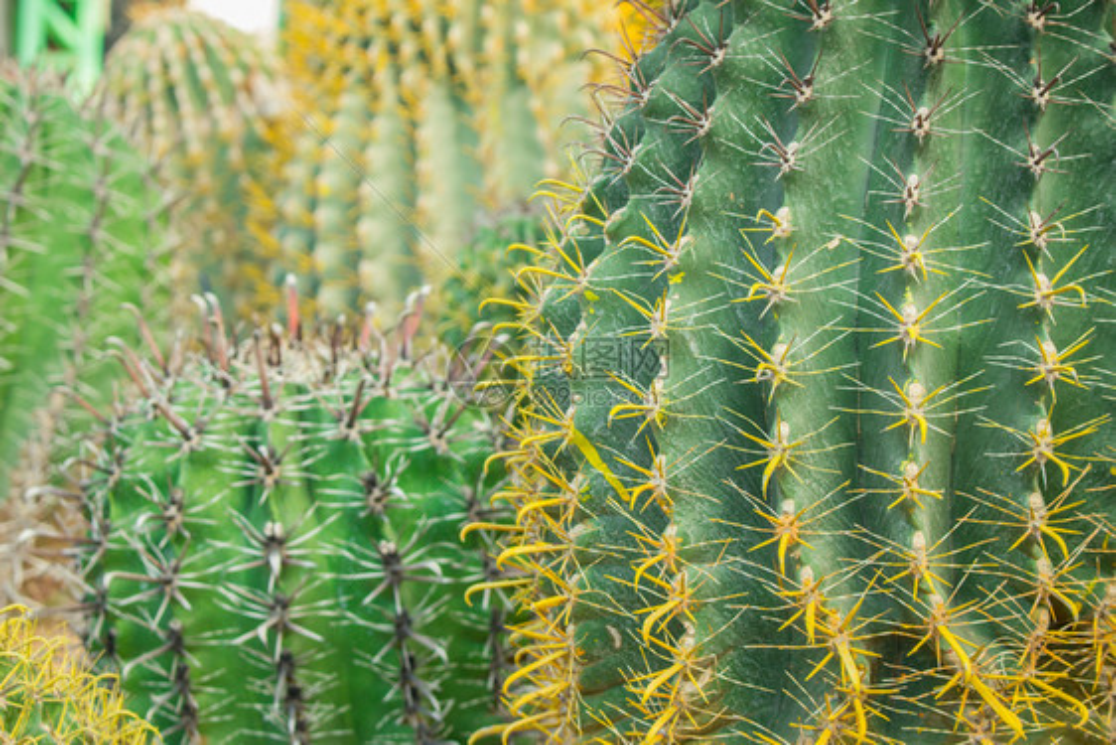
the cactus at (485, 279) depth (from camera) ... 126 centimetres.
